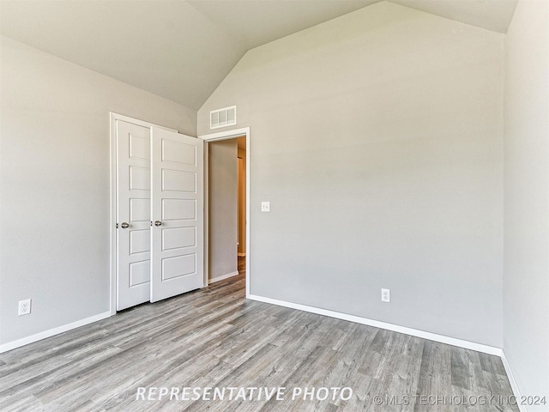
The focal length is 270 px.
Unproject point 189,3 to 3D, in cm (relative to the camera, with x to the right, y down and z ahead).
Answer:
(-82, -194, 260)

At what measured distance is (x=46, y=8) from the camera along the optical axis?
2.14 meters

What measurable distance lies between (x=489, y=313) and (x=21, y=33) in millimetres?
4446

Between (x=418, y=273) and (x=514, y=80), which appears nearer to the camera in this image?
(x=514, y=80)

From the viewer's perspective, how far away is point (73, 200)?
2613 mm

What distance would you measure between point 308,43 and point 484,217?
249cm

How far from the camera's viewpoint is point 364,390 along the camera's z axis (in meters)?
1.73

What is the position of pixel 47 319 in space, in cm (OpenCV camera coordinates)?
(-206, 103, 245)

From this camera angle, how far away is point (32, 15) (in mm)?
2152

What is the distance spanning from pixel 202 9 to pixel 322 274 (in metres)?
2.99

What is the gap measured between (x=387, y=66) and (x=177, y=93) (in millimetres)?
2539

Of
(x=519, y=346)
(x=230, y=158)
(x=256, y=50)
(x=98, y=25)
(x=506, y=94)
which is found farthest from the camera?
(x=230, y=158)

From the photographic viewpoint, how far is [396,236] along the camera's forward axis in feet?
8.32

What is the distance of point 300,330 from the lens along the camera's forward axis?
2.60m

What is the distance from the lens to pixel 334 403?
1619 mm

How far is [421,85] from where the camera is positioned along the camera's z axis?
2426 mm

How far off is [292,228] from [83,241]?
2170 mm

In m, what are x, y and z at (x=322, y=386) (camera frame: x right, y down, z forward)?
(0.31, 1.19, 1.77)

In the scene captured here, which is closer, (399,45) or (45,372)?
(45,372)

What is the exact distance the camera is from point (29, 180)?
2.32 meters

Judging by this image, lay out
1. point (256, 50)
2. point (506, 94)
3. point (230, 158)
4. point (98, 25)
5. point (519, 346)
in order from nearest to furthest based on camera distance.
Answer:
point (519, 346) → point (506, 94) → point (98, 25) → point (256, 50) → point (230, 158)

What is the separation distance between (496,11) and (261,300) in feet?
11.2

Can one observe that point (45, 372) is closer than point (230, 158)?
Yes
